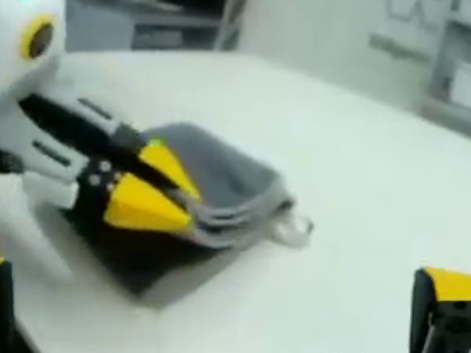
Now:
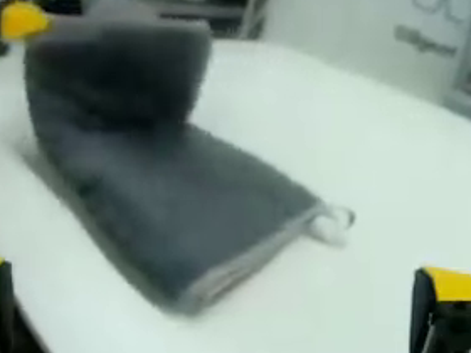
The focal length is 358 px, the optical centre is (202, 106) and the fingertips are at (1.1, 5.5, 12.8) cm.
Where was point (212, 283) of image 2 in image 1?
[178, 279]
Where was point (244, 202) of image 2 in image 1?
[217, 203]
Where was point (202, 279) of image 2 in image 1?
[169, 276]
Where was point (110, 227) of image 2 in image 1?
[85, 226]
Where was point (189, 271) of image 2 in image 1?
[156, 268]
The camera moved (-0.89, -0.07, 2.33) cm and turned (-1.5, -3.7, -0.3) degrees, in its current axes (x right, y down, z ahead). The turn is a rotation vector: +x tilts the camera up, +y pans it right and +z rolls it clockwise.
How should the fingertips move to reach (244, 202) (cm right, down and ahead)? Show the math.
In image 1: (217, 203)
Lens distortion: too large to triangulate
Depth ≈ 27.9 cm
Right of the camera ≈ 3.4 cm
Down from the camera ≈ 7.8 cm
From the fingertips = (right, down, depth) − fingertips = (3.4, 7.8, 27.9) − (1.1, 5.5, 12.8) = (2.3, 2.3, 15.1) cm
If I closed now, would that point be between the fingertips? no
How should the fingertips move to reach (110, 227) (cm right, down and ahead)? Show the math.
In image 1: (85, 226)
Lens distortion: too large to triangulate
Depth ≈ 23.8 cm
Right of the camera ≈ -6.6 cm
Down from the camera ≈ 8.7 cm
From the fingertips = (right, down, depth) − fingertips = (-6.6, 8.7, 23.8) − (1.1, 5.5, 12.8) = (-7.7, 3.2, 11.0) cm
If I closed now, would that point be between the fingertips? no
